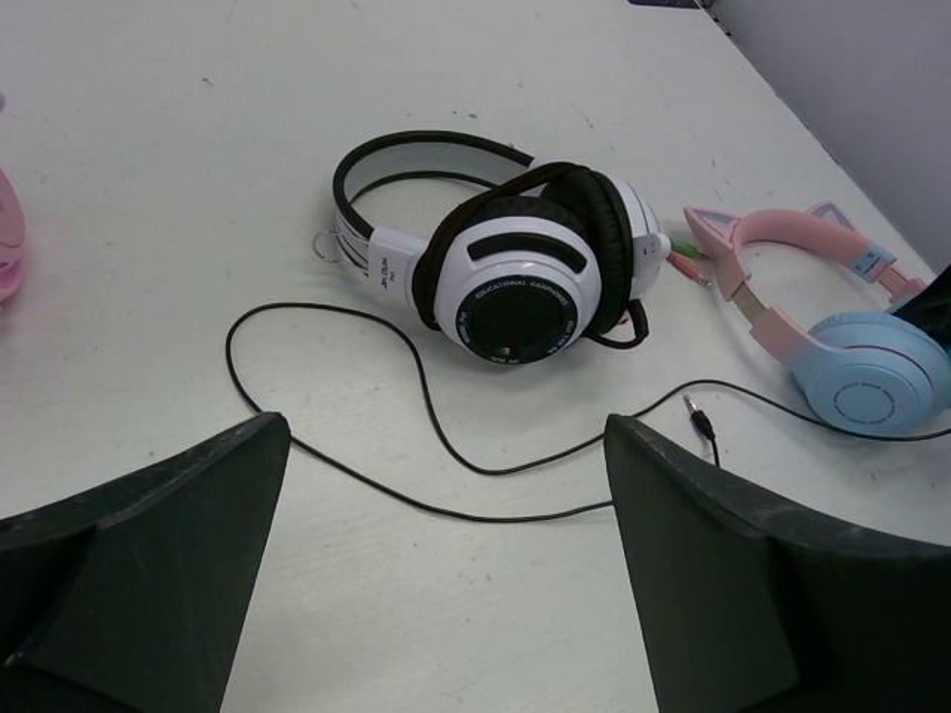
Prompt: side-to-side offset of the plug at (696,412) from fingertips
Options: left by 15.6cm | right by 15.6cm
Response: right by 15.6cm

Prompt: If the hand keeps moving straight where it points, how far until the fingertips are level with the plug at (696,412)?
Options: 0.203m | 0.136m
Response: 0.136m

